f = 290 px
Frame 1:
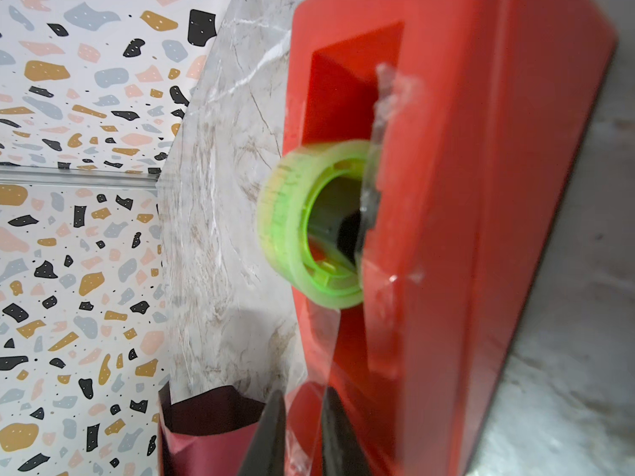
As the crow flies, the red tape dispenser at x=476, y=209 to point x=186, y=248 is 0.513 metres.
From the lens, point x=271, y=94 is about 0.232 metres away.
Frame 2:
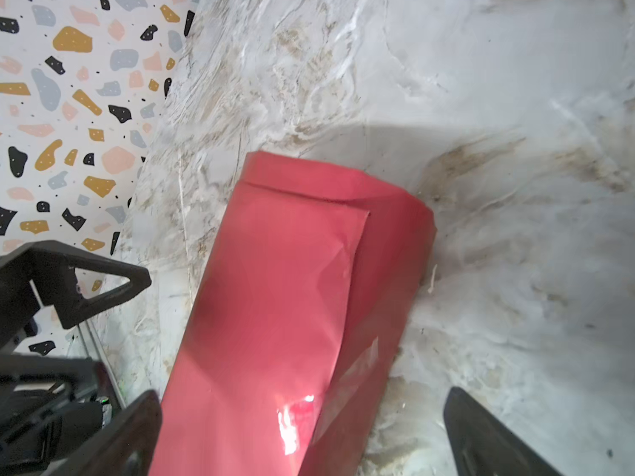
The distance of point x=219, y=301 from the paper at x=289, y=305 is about 0.066 metres.
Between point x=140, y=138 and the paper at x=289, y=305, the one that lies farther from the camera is point x=140, y=138.
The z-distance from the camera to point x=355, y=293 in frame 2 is 0.131 metres.
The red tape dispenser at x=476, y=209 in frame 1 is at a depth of 0.062 metres.
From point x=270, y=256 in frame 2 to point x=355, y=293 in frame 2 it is 0.058 metres.
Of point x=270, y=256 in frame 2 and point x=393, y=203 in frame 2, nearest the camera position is point x=393, y=203 in frame 2.
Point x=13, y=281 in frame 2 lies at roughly 0.179 metres from the camera.
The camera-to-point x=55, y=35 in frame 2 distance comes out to 0.498 metres.
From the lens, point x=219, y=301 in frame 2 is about 0.191 metres away.
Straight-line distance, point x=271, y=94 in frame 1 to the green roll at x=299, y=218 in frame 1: 0.199 metres.
